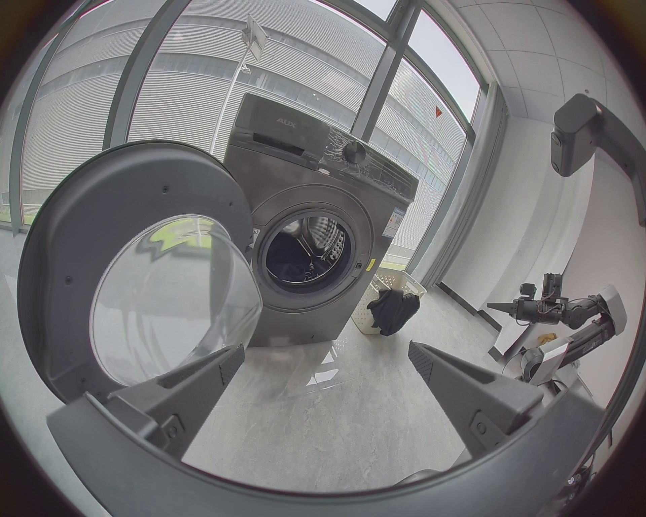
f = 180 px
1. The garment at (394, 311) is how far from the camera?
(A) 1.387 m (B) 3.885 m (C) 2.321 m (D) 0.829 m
D
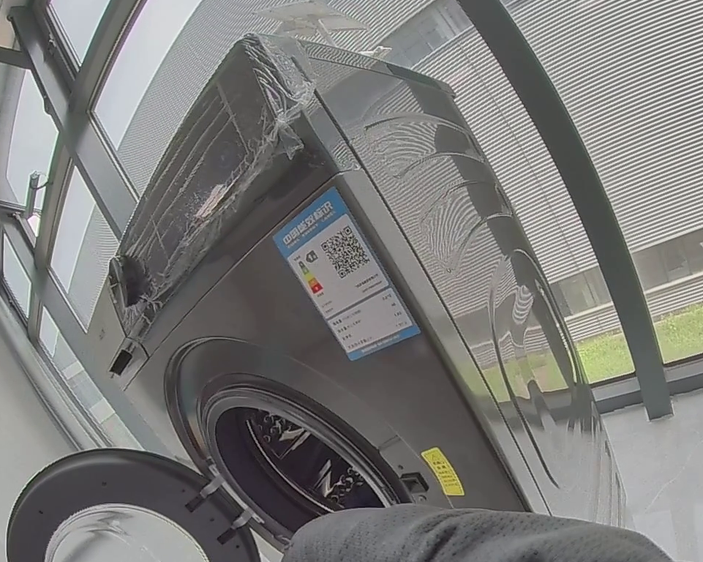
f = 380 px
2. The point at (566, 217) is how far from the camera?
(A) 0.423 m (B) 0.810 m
B
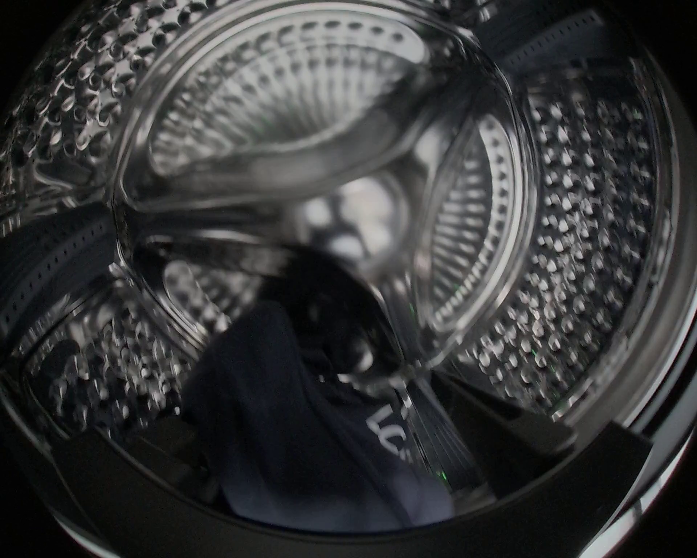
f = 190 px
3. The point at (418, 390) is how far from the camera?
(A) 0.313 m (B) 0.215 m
B
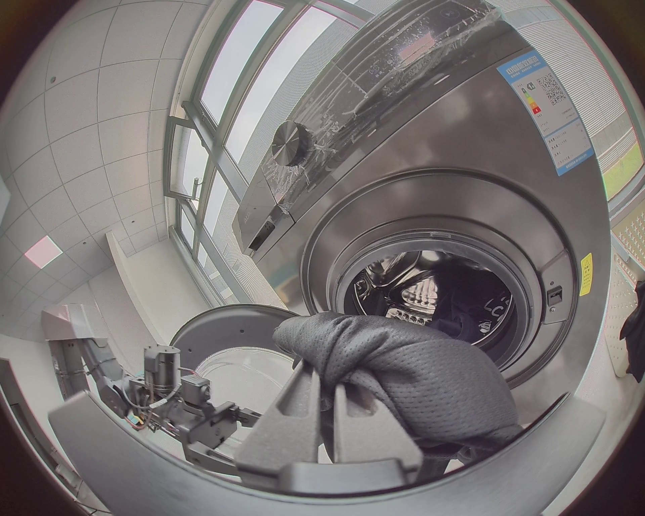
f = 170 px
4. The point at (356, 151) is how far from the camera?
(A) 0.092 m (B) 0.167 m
B
